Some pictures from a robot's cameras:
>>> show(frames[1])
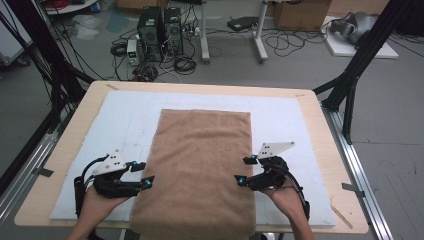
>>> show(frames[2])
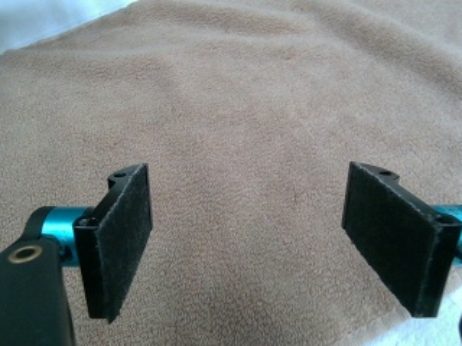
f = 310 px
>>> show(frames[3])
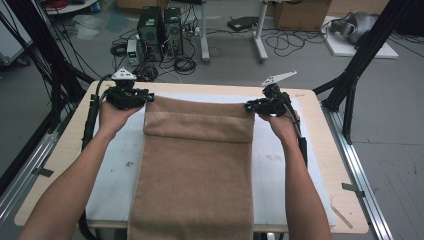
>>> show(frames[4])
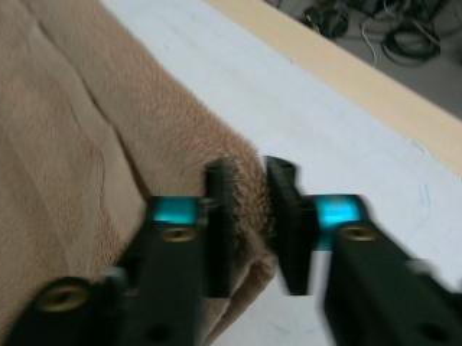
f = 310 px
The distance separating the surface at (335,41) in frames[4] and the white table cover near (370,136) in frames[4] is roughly 123.2 cm.
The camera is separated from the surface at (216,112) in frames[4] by 31.2 cm.
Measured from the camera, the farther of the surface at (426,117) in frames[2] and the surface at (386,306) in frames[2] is the surface at (426,117) in frames[2].
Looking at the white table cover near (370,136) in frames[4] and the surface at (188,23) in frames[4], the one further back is the surface at (188,23) in frames[4].
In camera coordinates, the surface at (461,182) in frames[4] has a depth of 26.6 cm.
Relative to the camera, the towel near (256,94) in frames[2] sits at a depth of 23.2 cm.
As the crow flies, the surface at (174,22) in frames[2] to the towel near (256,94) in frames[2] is 13.3 cm.
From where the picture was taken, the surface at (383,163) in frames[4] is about 27.7 cm away.
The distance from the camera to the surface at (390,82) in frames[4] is 34.0 cm.
